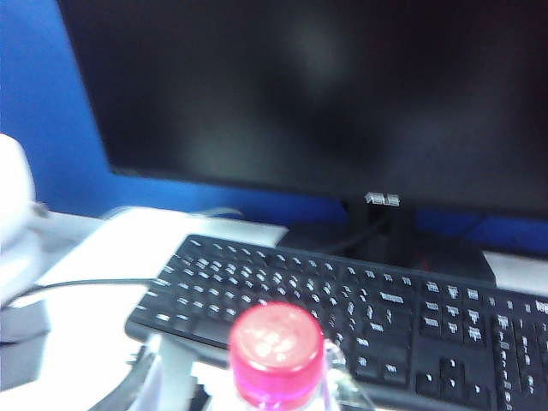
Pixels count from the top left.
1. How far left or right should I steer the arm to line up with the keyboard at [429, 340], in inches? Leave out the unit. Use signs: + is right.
5.7
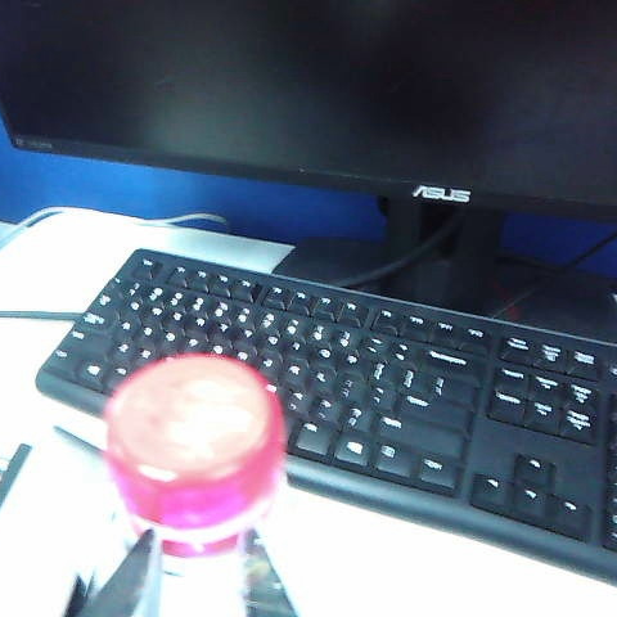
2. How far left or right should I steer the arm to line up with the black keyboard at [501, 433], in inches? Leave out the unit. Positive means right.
5.8
